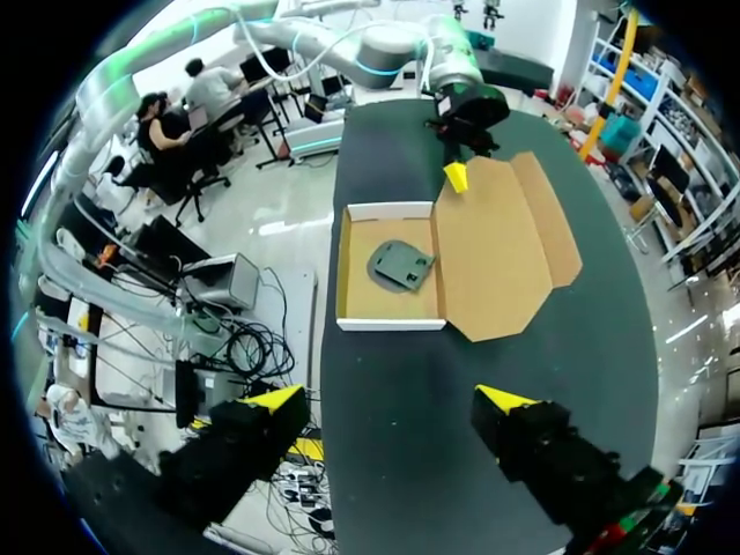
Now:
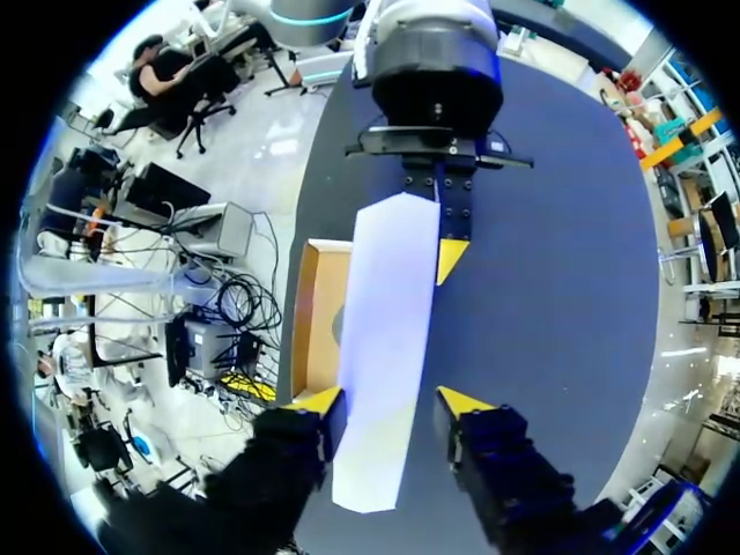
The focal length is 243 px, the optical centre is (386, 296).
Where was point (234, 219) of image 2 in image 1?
[243, 269]
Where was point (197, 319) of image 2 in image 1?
[205, 368]
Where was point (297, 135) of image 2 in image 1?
[291, 202]
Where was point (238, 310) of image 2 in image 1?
[249, 358]
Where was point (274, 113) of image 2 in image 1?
[266, 185]
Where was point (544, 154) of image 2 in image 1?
[495, 153]
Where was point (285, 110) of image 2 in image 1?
[275, 181]
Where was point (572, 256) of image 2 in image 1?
hidden
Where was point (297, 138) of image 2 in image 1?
[292, 204]
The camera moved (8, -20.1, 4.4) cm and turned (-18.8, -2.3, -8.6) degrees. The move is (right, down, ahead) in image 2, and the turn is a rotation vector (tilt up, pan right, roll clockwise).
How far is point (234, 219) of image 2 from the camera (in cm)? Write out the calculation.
In image 1: (243, 269)
Lens distortion: too large to triangulate
Estimated depth ≈ 87.4 cm
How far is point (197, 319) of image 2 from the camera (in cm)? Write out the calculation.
In image 1: (205, 368)
Lens distortion: too large to triangulate
Estimated depth ≈ 89.0 cm
